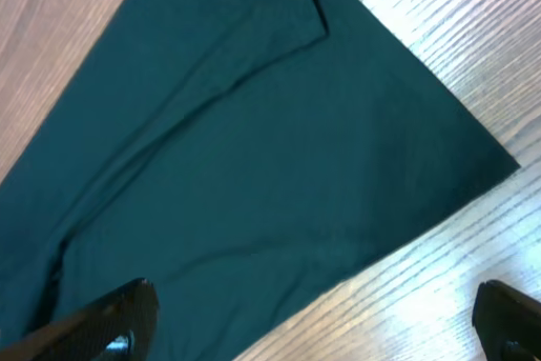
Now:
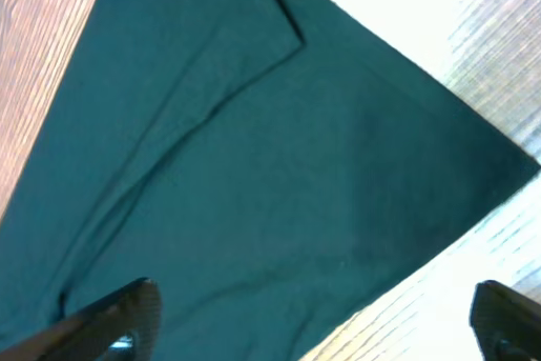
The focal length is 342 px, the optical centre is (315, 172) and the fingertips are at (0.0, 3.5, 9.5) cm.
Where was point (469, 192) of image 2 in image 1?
[455, 183]
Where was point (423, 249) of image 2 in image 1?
[409, 231]
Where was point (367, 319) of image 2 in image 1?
[348, 292]
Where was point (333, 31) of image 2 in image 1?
[355, 25]
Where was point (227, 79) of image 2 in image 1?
[255, 55]
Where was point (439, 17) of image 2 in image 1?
[447, 25]
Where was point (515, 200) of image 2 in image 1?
[494, 193]
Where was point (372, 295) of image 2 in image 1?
[358, 268]
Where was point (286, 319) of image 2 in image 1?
[273, 284]
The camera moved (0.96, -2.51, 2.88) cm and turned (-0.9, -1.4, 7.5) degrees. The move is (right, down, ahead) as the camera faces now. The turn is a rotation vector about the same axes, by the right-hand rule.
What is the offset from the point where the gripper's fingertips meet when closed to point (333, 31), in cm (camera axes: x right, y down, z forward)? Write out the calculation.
Match in image 1: (355, 25)
Lens distortion: small
Without the rotation = (355, 25) rotated by (0.9, 1.4, -7.5) degrees = (344, 14)
Parallax in y = 14 - 31 = -17 px
Pixels from centre = 14 - 172 = -158 px
Depth = (focal length * move down - pixels from centre * move ahead) / parallax = (342 * (-2.51) - (-158) * 2.88) / (-17) = (-858.42 - (-455.04)) / (-17) = -403.38 / (-17) = 23.7 cm
Right of the camera = (x - centre x) * depth / focal length = (333 - 315) * 23.7 / 342 = 1.2 cm
Down from the camera = (y - centre y) * depth / focal length = (31 - 172) * 23.7 / 342 = -9.8 cm
Offset = (right, down, depth) - fingertips = (1.2, -9.8, 23.7) - (0.0, 3.5, 9.5) = (1.2, -13.3, 14.2) cm
If I closed now, would that point be between the fingertips? no
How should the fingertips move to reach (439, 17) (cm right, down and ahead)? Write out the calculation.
Match in image 1: (447, 25)
Lens distortion: small
Without the rotation = (447, 25) rotated by (0.9, 1.4, -7.5) degrees = (437, 0)
Parallax in y = 0 - 17 = -17 px
Pixels from centre = 0 - 172 = -172 px
Depth = (focal length * move down - pixels from centre * move ahead) / parallax = (342 * (-2.51) - (-172) * 2.88) / (-17) = (-858.42 - (-495.36)) / (-17) = -363.06 / (-17) = 21.4 cm
Right of the camera ~ 7.9 cm
Down from the camera ~ -9.8 cm
Offset = (right, down, depth) - fingertips = (7.9, -9.8, 21.4) - (0.0, 3.5, 9.5) = (7.9, -13.3, 11.9) cm
If I closed now, would that point be between the fingertips? no
